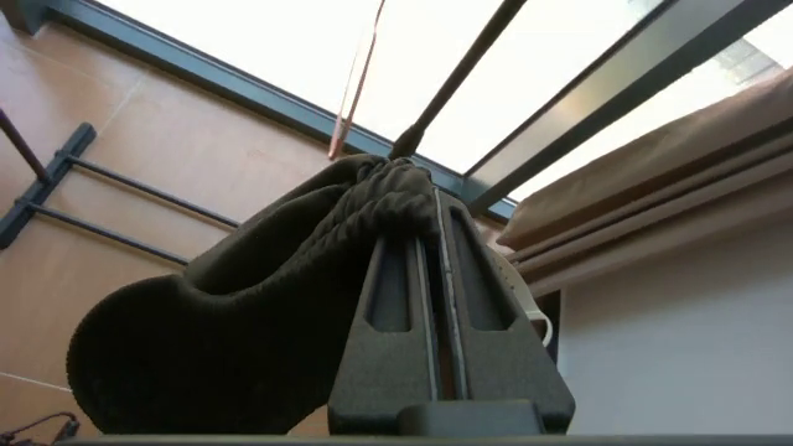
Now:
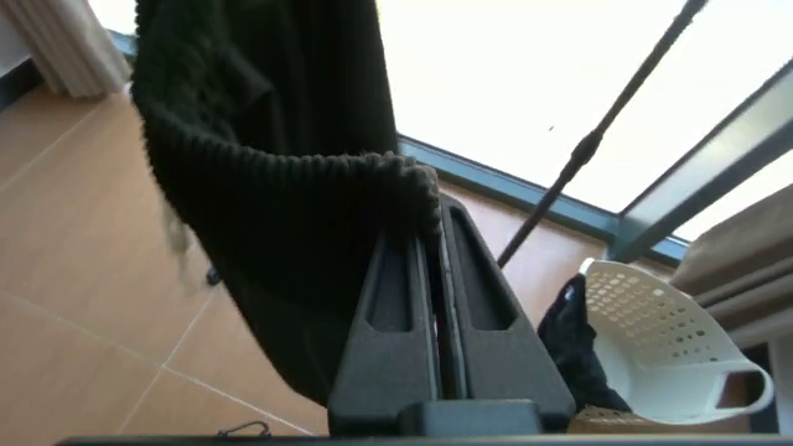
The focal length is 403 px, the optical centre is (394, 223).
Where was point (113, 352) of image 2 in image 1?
out of view
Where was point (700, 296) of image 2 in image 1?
[519, 252]
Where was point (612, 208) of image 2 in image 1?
[459, 169]
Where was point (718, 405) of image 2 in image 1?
hidden
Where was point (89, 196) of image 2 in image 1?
out of view
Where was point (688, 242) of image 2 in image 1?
[517, 203]
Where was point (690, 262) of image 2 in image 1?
[514, 222]
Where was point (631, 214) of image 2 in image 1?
[474, 176]
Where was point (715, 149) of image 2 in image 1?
[540, 127]
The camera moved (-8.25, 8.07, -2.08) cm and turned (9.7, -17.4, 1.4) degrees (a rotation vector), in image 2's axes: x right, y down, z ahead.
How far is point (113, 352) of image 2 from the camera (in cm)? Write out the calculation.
In image 1: out of view, so can't triangulate
Depth by eye ≈ 108.2 cm
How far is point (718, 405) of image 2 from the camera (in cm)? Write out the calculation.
In image 1: hidden, so can't triangulate
Depth by eye ≈ 89.6 cm
